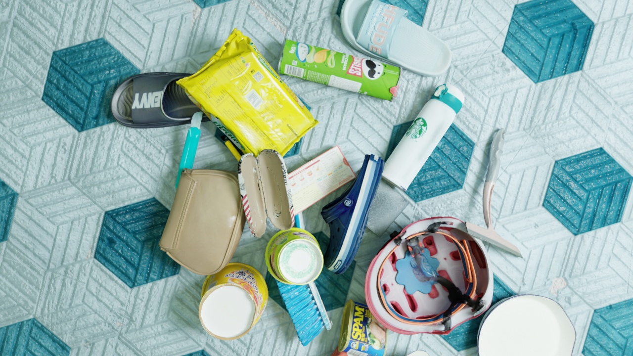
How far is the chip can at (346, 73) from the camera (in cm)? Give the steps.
Edge pixels: (281, 55), (397, 83)
True size parallel to the image plane ≈ 23.5 cm
Size in pixels = √((397 - 281)² + (83 - 55)²) = 119 px
Focal length ≈ 450 px
Depth = focal length × true size / size in pixels = 450 × 23.5 / 119 = 88.9 cm
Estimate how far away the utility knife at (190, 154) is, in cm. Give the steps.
Edge pixels: (194, 113), (176, 188)
True size parallel to the image plane ≈ 15.1 cm
Size in pixels = √((194 - 176)² + (188 - 113)²) = 77 px
Depth = focal length × true size / size in pixels = 450 × 15.1 / 77 = 88.2 cm
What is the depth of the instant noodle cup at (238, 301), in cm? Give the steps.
Edge pixels: (232, 262), (232, 340)
True size parallel to the image plane ≈ 15.2 cm
Size in pixels = 340 - 262 = 78 px
Depth = focal length × true size / size in pixels = 450 × 15.2 / 78 = 87.7 cm
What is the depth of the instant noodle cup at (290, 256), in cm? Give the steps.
Edge pixels: (264, 255), (323, 255)
True size parallel to the image plane ≈ 10.8 cm
Size in pixels = 323 - 264 = 59 px
Depth = focal length × true size / size in pixels = 450 × 10.8 / 59 = 82.4 cm
